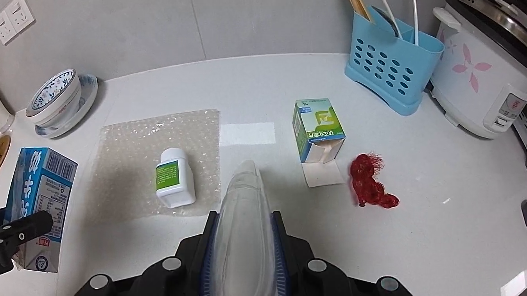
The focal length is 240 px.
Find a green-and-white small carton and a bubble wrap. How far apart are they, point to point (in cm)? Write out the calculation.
Green-and-white small carton: at (319, 134), depth ≈ 28.3 cm
Bubble wrap: at (122, 188), depth ≈ 32.5 cm
Offset in the image plane ≈ 28.5 cm
Depth offset = 32.5 − 28.3 = 4.2 cm
Distance = √(offset in the image plane² + depth offset²) = √(28.5² + 4.2²) = 28.8 cm
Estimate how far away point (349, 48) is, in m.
0.444
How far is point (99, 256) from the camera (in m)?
0.268
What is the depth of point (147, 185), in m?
0.322
